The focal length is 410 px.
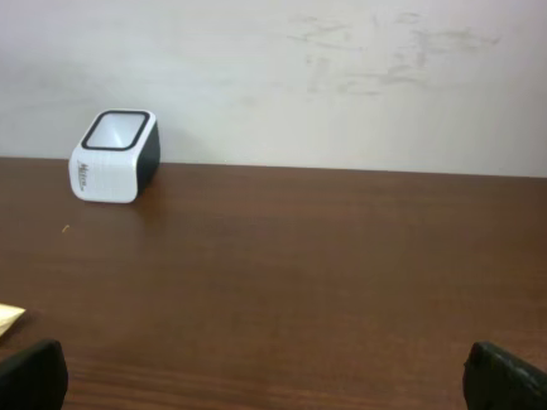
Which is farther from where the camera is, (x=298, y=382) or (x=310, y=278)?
(x=310, y=278)

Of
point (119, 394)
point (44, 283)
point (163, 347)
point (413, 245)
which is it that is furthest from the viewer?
point (413, 245)

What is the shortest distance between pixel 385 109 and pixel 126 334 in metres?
0.446

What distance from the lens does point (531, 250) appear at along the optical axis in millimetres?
439

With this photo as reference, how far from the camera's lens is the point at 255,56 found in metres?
0.563

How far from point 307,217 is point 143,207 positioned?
8.11 inches

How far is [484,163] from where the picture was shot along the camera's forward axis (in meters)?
0.606

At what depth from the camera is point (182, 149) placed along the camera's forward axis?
639mm

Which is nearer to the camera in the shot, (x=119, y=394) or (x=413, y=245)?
(x=119, y=394)

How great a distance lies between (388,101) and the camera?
1.891 feet

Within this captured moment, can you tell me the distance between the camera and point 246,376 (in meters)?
0.291

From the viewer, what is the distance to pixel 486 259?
424mm

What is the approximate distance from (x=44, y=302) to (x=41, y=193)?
0.799 ft

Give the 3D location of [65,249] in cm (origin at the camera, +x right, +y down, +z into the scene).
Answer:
(-22.3, 4.7, 43.1)

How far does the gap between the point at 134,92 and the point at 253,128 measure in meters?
0.183

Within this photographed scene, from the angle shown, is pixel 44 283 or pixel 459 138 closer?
pixel 44 283

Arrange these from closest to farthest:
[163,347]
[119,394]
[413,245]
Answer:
[119,394] < [163,347] < [413,245]

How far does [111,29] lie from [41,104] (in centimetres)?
17.2

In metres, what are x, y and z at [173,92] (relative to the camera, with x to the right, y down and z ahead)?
(-0.146, -0.164, 0.597)

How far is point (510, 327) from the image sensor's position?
33.8 cm

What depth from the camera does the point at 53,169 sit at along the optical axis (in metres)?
0.616

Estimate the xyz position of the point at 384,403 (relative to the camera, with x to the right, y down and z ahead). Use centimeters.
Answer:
(7.5, 13.3, 27.4)

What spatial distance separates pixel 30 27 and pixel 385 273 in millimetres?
578
